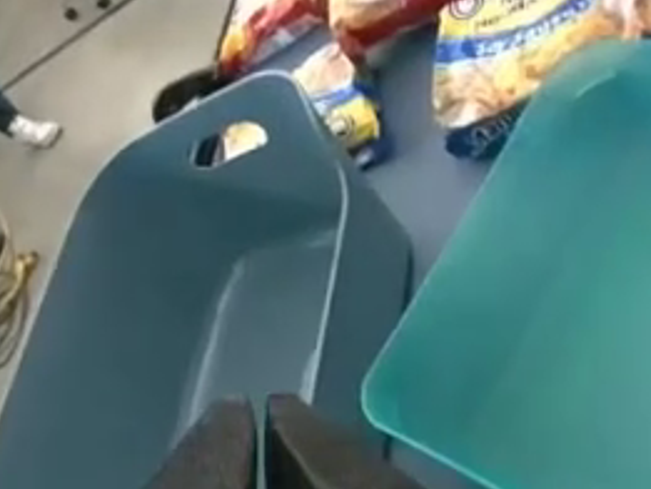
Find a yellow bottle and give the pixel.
I don't see the yellow bottle anywhere in the frame.
